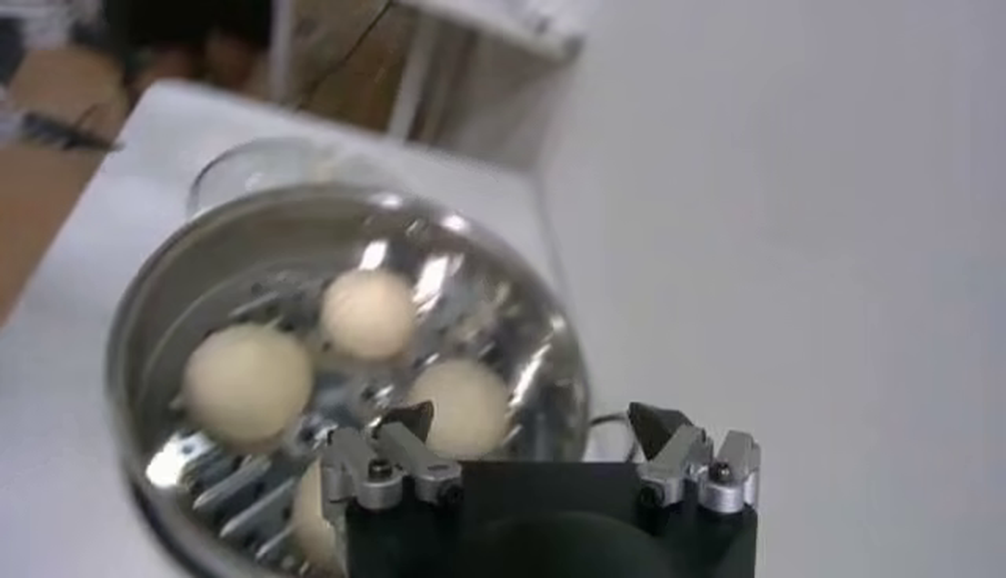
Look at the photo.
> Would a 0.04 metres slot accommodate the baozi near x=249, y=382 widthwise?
no
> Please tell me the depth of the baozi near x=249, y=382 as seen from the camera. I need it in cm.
Roughly 31.8 centimetres.
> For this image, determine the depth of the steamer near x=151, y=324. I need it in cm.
32.1 centimetres.
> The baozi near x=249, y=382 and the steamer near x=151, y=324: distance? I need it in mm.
The distance is about 72 millimetres.
